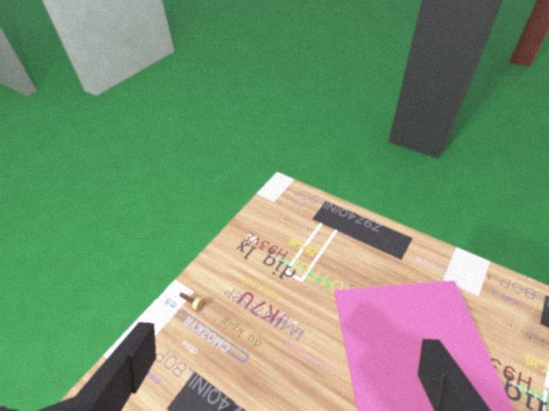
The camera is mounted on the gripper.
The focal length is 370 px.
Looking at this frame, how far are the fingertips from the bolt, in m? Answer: 0.141 metres
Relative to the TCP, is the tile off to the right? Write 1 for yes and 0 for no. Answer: 1
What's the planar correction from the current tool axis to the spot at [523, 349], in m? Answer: Right by 0.152 metres / down by 0.062 metres
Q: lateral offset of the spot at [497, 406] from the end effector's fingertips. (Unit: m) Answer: Right by 0.122 metres
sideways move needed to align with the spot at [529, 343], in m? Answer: Right by 0.158 metres
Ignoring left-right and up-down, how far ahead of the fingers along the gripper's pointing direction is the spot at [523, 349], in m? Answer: 0.096 metres
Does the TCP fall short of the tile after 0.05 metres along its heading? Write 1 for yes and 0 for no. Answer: 1
